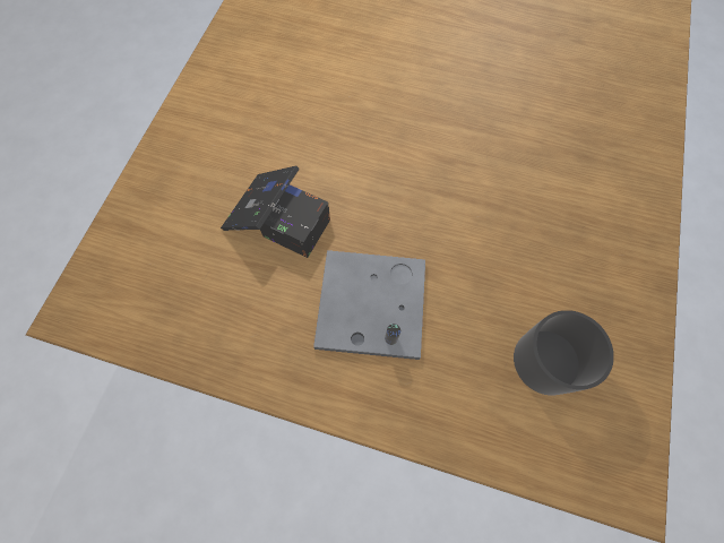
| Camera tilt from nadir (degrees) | 22 |
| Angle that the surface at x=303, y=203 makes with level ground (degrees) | 0 |
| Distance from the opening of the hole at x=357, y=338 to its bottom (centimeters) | 1 |
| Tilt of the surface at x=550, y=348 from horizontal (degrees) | 0 |
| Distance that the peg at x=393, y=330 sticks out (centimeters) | 4 |
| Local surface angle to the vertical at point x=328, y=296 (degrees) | 90 |
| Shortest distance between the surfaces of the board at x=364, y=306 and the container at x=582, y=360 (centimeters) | 11 |
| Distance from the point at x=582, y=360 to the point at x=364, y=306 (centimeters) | 26 |
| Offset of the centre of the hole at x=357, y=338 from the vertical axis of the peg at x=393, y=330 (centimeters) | 4 |
